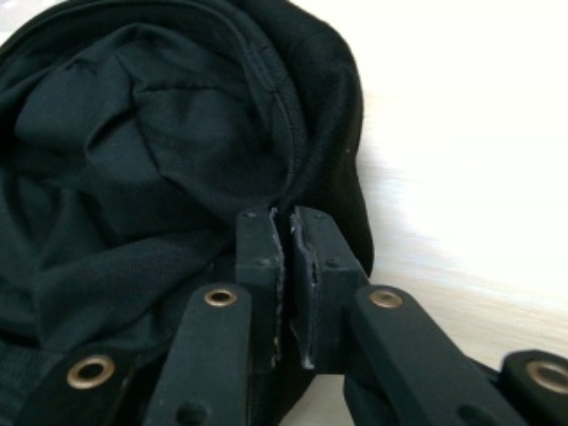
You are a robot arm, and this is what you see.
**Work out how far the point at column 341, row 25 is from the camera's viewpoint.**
It's roughly 19.5 cm from the lens.

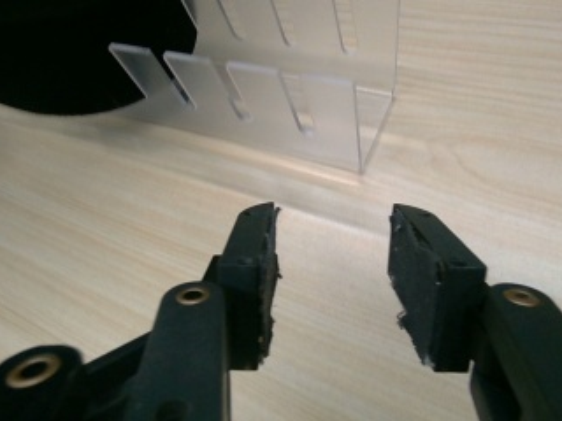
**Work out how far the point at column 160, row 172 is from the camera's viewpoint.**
It's roughly 25.0 cm from the lens.

